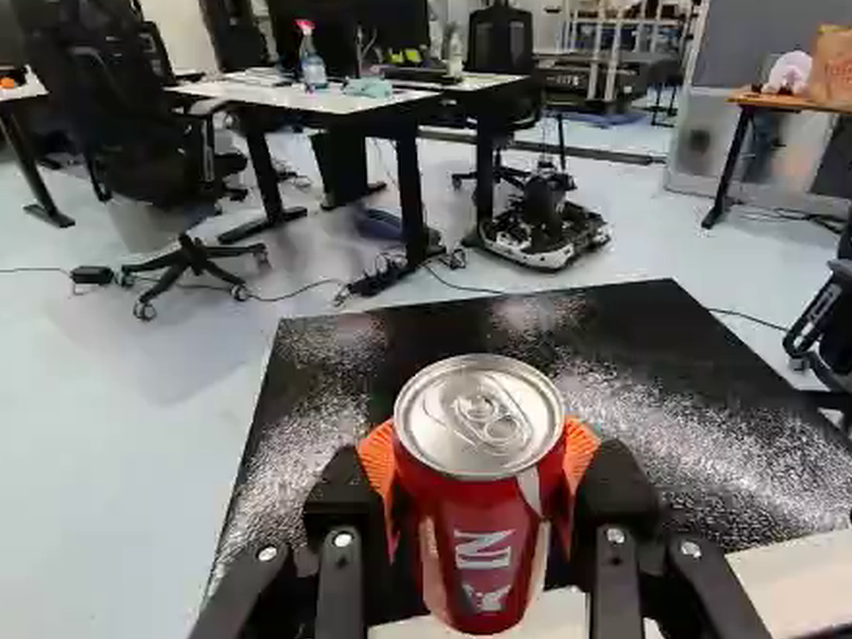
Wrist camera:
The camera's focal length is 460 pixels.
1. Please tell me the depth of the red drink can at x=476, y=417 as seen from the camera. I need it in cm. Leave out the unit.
15.3
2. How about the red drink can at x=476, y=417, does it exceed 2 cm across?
Yes.
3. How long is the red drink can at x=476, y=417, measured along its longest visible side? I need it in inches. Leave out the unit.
4.3
